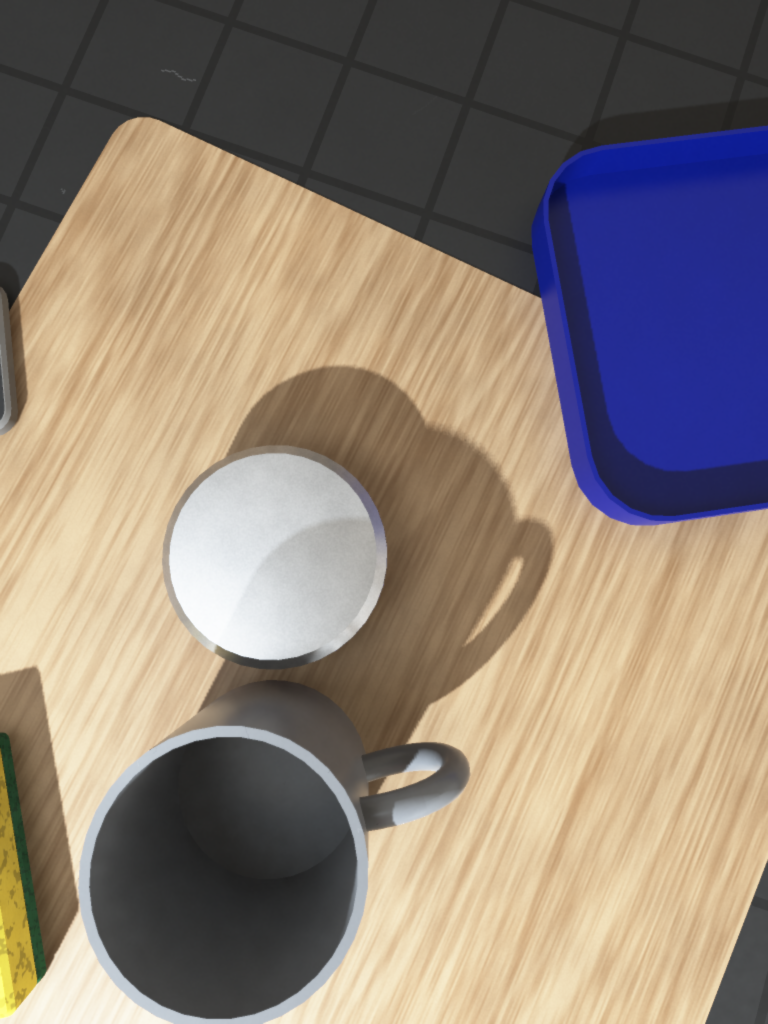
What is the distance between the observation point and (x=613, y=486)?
27.2 cm

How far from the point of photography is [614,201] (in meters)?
0.287

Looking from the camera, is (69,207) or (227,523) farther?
(69,207)

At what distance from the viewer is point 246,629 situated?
230 millimetres

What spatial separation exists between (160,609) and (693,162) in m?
0.314

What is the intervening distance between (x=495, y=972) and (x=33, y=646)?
0.231 meters

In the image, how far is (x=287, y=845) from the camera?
0.823ft

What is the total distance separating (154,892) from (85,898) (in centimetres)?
4.0

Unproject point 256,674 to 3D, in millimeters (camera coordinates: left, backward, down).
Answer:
(53, -262, 68)

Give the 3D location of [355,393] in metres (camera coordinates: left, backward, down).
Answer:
(0.013, -0.277, -0.052)

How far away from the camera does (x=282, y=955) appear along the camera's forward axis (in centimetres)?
19.4

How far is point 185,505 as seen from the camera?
234 mm

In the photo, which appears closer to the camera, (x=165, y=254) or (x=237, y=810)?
(x=237, y=810)

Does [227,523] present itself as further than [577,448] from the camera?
No

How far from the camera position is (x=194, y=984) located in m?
0.182

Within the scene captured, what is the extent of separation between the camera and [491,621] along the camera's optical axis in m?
0.267

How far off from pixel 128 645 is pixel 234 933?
115mm
